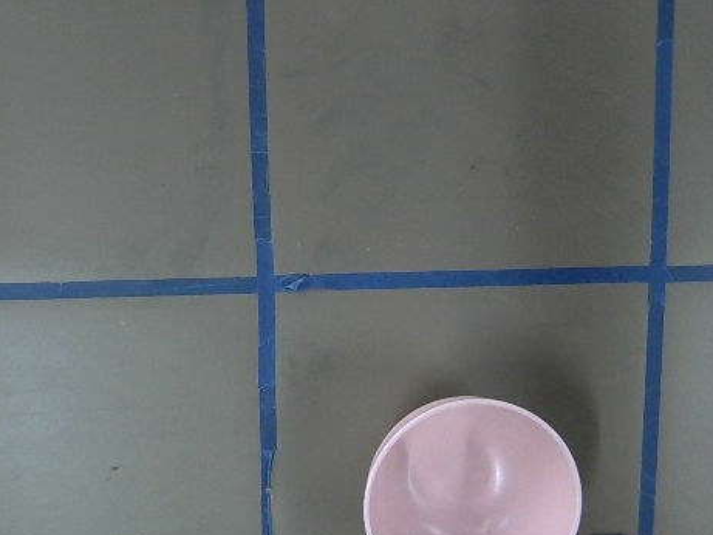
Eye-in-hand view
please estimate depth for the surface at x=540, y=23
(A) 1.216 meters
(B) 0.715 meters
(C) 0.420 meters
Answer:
(C)
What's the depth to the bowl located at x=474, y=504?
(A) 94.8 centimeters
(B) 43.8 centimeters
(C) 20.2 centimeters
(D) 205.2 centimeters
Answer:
(B)
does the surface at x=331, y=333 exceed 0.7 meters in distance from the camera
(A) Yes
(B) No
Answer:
(B)
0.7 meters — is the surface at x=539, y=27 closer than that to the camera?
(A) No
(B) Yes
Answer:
(B)
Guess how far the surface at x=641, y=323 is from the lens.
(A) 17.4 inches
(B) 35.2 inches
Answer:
(A)
